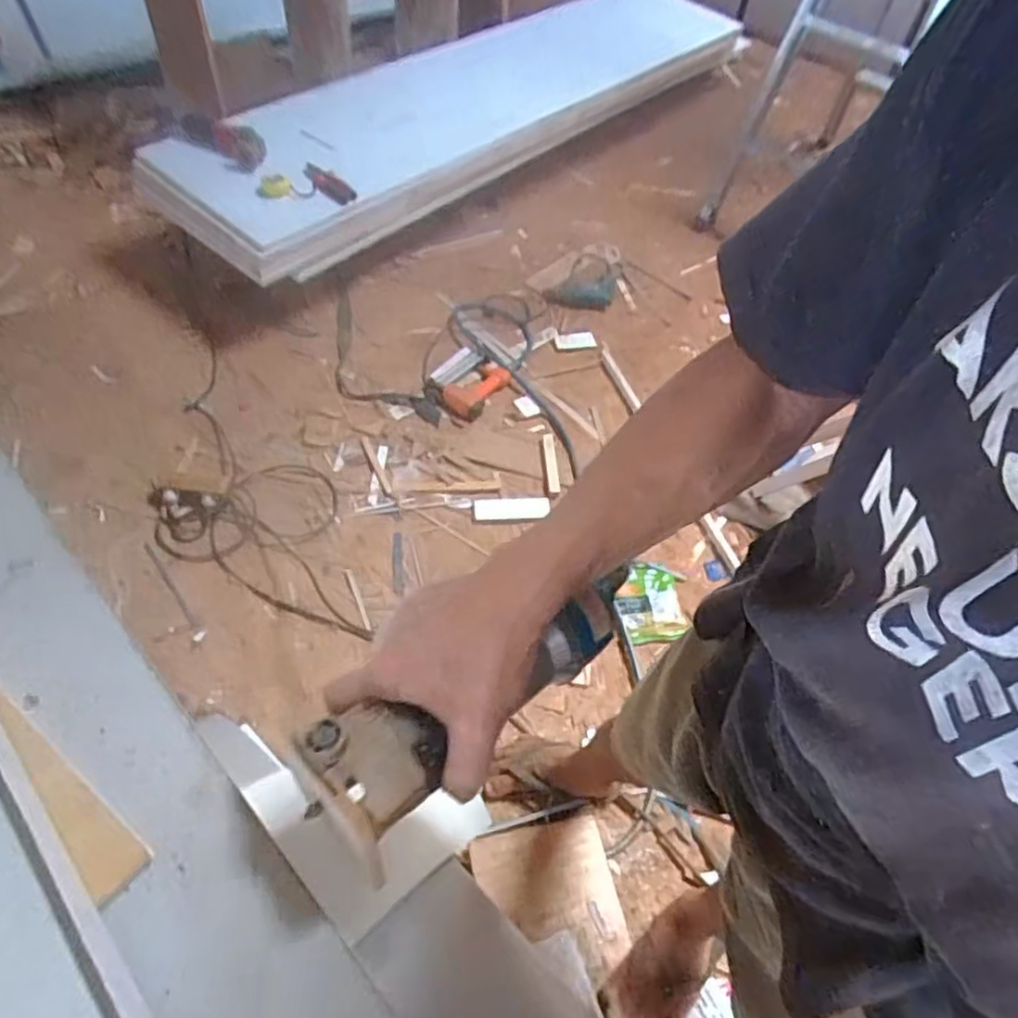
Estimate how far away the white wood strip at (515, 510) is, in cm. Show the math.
Edge pixels: (472, 512), (550, 508)
True size: about 18.1 cm
Apparent size = sqrt((550 - 472)^2 + (512 - 508)^2) = 78 px
Focal length: about 680 px
Depth = focal length * true size / apparent size = 680 * 18.1 / 78 = 157.8 cm
